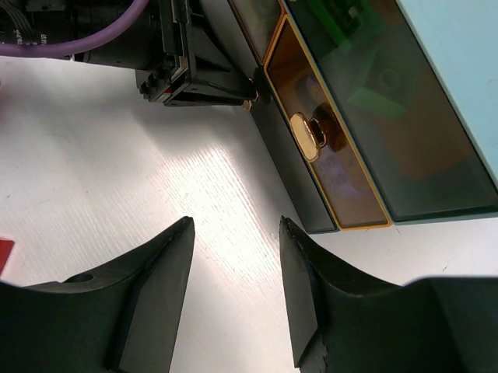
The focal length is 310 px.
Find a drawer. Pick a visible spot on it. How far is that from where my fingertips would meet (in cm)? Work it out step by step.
Where the fingertips would meet: at (236, 225), depth: about 14.9 cm
Drawer: at (338, 170), depth: about 23.1 cm
Forward = object depth - fingertip depth = 23.1 - 14.9 = 8.2 cm
Right of the fingertips: about 7.4 cm
Down from the fingertips: about -3.2 cm
Straight-line distance = sqrt(forward^2 + right^2 + down^2) = sqrt(8.2^2 + 7.4^2 + (-3.2)^2) = 11.5 cm
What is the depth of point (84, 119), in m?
0.323
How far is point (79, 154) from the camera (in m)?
0.315
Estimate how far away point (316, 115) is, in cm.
22.8
